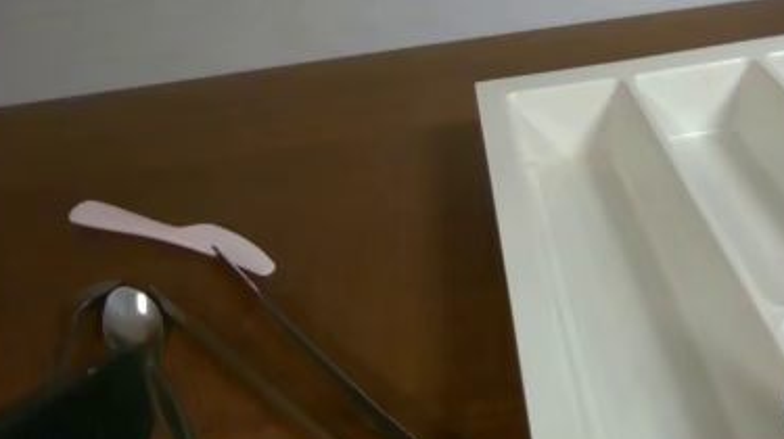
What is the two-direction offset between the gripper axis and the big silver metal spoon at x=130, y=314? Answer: Left 17.5cm, down 15.8cm
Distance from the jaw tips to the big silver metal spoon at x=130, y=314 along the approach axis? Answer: 19.8cm
